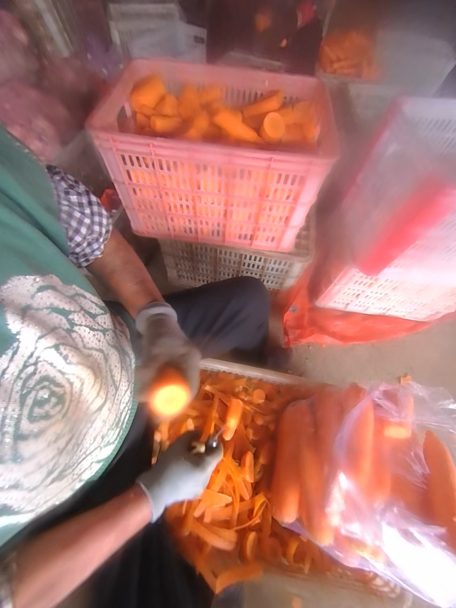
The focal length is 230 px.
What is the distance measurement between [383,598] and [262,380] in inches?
15.85

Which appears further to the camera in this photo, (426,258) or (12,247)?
(426,258)

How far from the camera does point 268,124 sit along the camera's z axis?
0.50 m

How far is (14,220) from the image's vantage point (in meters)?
0.18

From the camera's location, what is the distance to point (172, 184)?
51.7 cm

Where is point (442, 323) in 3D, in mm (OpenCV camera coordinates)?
(804, 72, 854)

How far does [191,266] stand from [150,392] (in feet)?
2.03

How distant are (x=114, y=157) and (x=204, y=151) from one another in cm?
18.6

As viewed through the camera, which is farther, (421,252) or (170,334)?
(421,252)

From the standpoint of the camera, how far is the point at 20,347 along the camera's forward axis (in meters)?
0.18

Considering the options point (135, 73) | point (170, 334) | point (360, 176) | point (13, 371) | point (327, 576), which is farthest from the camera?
point (360, 176)

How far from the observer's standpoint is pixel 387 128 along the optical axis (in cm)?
54.7

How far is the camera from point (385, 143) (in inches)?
22.30

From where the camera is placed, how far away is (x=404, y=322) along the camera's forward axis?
2.824 feet

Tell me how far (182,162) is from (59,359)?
429mm

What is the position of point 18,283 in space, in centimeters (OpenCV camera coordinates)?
(-16.5, -1.6, 17.9)

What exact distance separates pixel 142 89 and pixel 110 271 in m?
0.54

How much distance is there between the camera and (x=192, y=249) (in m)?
0.74

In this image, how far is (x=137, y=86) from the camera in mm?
565

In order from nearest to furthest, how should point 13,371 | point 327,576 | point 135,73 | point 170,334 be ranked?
point 13,371
point 170,334
point 327,576
point 135,73

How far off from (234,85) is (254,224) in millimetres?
390

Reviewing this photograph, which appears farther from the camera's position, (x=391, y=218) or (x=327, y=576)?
(x=391, y=218)

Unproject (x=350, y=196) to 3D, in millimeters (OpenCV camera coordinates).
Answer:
(396, -347, 737)
